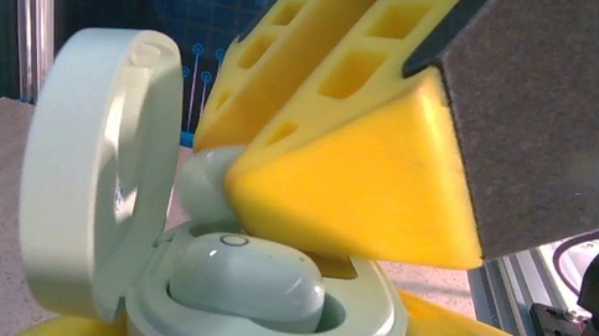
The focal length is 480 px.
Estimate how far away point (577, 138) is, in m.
0.075
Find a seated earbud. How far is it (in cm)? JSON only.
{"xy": [256, 279], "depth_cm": 6.0}
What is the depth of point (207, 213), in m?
0.084
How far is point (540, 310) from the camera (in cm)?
47.4
